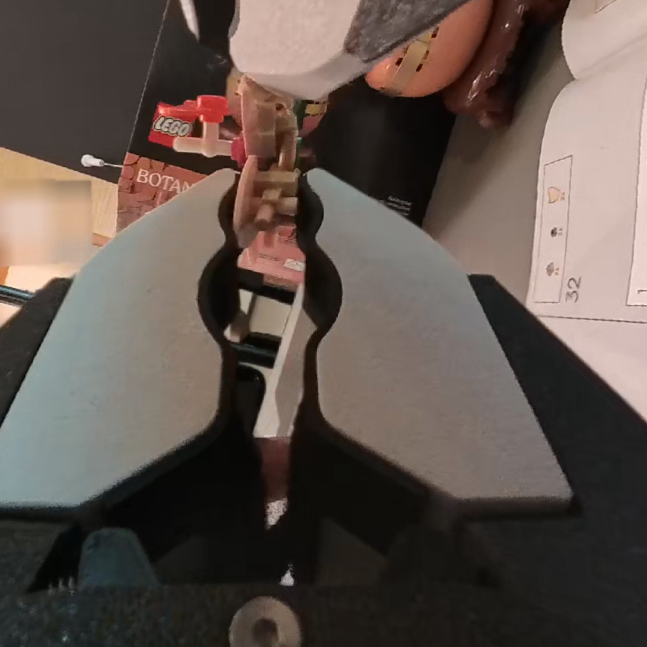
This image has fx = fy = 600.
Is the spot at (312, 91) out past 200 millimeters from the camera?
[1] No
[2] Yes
1
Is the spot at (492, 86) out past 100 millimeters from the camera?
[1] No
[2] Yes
2
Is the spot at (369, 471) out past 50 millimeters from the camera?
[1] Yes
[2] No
1
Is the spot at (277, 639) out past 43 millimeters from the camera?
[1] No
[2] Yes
2
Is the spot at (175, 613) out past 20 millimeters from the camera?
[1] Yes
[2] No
1
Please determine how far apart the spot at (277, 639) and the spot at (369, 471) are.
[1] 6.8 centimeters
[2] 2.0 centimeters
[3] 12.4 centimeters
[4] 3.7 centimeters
2
